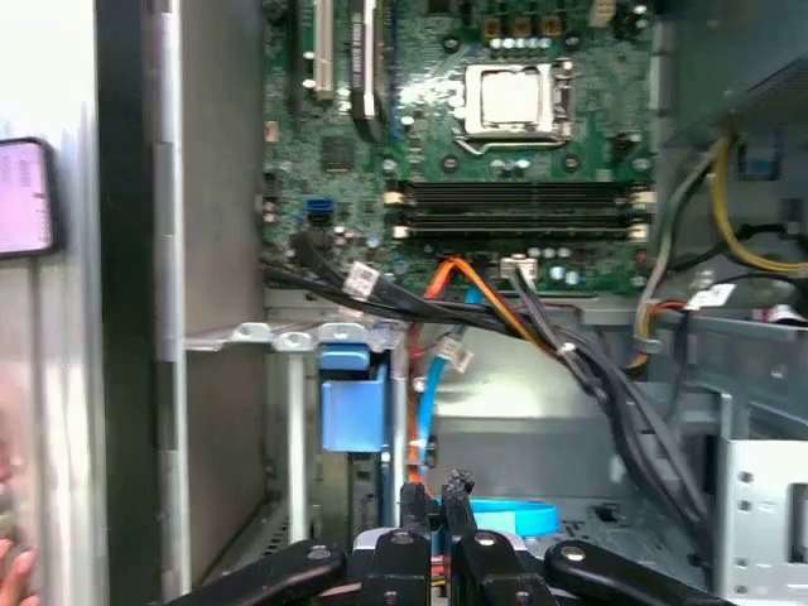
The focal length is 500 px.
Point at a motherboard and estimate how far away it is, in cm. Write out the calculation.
Location: (438, 129)
Endpoints: (265, 147), (650, 147)
Size in the image = 650 - 265 = 385 px
Real size ≈ 24.5 cm
Depth = focal length × real size / size in the image = 500 × 24.5 / 385 = 31.8 cm
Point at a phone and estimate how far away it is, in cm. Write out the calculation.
Location: (29, 227)
Endpoints: (29, 138), (29, 255)
Size in the image = 255 - 138 = 117 px
Real size ≈ 8.0 cm
Depth = focal length × real size / size in the image = 500 × 8.0 / 117 = 34.2 cm
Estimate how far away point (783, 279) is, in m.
0.262
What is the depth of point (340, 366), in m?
0.182
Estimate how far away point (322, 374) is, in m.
0.185
